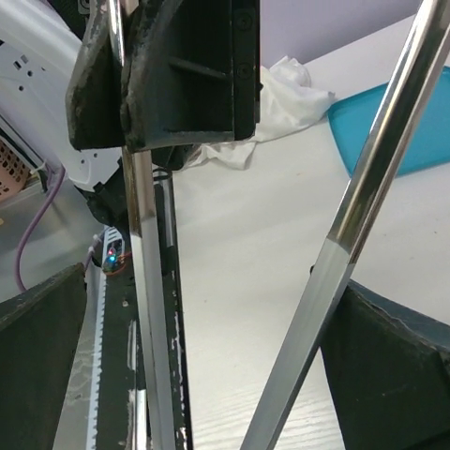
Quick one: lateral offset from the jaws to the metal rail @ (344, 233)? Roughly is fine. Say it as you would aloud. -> Right by four centimetres.
